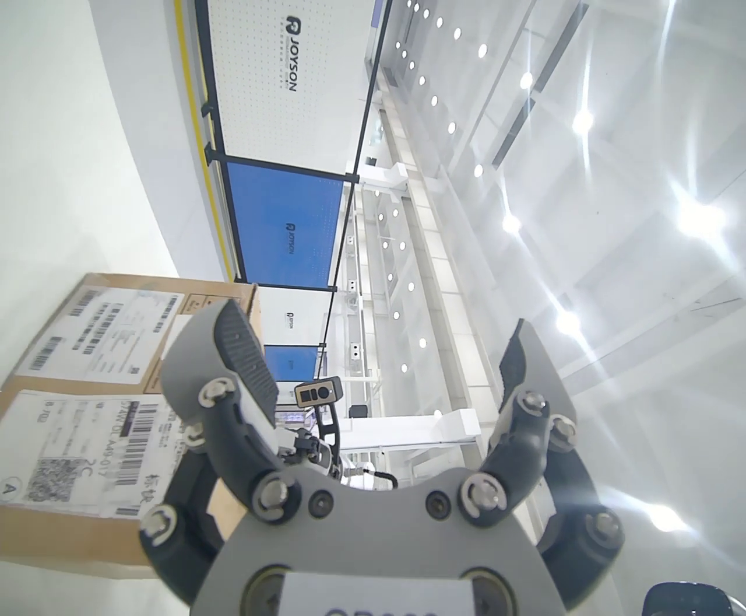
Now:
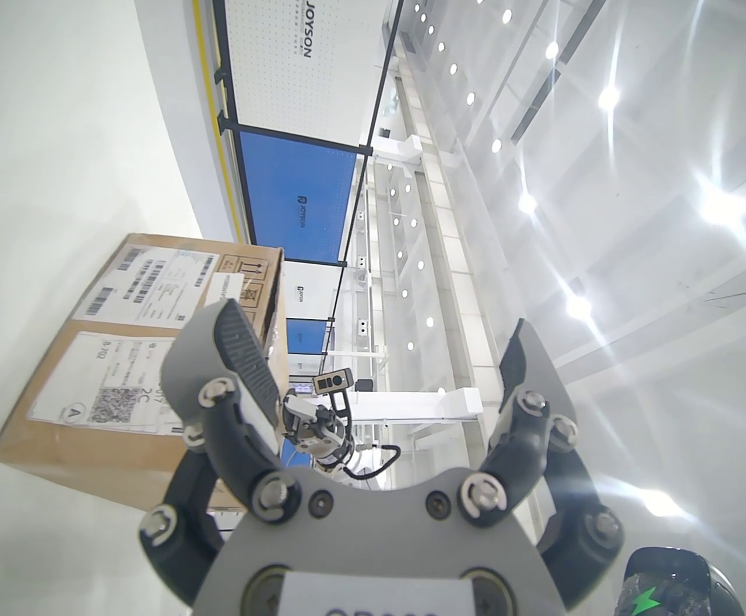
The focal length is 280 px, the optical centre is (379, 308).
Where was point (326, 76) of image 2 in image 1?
[311, 109]
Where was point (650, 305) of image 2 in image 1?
[638, 318]
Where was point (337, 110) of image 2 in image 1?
[323, 141]
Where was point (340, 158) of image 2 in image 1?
[327, 186]
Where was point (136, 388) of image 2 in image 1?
[78, 458]
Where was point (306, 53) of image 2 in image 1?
[292, 87]
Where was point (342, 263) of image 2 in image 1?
[333, 288]
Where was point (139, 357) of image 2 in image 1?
[83, 420]
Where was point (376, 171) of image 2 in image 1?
[364, 197]
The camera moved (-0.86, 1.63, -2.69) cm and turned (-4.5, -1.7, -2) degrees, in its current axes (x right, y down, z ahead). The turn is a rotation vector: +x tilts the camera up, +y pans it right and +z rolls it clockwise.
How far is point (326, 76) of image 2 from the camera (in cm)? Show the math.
In image 1: (311, 109)
Lens distortion: too large to triangulate
Estimated depth ≈ 186.4 cm
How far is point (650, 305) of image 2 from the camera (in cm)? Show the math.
In image 1: (638, 318)
Lens distortion: too large to triangulate
Estimated depth ≈ 330.8 cm
